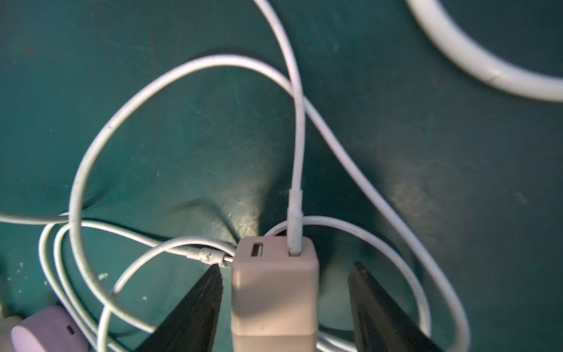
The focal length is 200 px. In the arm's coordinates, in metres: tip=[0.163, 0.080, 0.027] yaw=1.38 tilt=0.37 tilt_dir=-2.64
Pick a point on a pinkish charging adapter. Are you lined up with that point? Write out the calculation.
Pinkish charging adapter: at (274, 289)
Where the gripper would land: (292, 279)
Error right in the picture ≈ -0.006 m
Error up in the picture ≈ 0.003 m
Picture right, in the arm's axes = (cos(yaw), sin(yaw)) = (cos(1.38), sin(1.38)) = (0.190, 0.982)
Picture up, in the arm's axes = (-sin(yaw), cos(yaw)) = (-0.982, 0.190)
Move = error right × picture right + error up × picture up = -0.006 × (0.190, 0.982) + 0.003 × (-0.982, 0.190) = (-0.004, -0.005) m
Goal = tip + move = (0.163, 0.080) + (-0.004, -0.005) = (0.159, 0.075) m
Distance to move = √((-0.004)² + (-0.005)²) = 0.006 m
Lined up (within 0.02 m)? 0.006 < 0.02, so yes
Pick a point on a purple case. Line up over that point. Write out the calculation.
Purple case: at (46, 332)
Where the gripper would land: (292, 279)
Error right in the picture ≈ -0.214 m
Error up in the picture ≈ -0.095 m
Picture right, in the arm's axes = (cos(yaw), sin(yaw)) = (cos(1.38), sin(1.38)) = (0.190, 0.982)
Picture up, in the arm's axes = (-sin(yaw), cos(yaw)) = (-0.982, 0.190)
Move = error right × picture right + error up × picture up = -0.214 × (0.190, 0.982) + (-0.095) × (-0.982, 0.190) = (0.053, -0.228) m
Goal = tip + move = (0.163, 0.080) + (0.053, -0.228) = (0.216, -0.148) m
Distance to move = √(0.053² + (-0.228)²) = 0.234 m
Lined up already (within 0.02 m)? 0.234 ≥ 0.02, so no
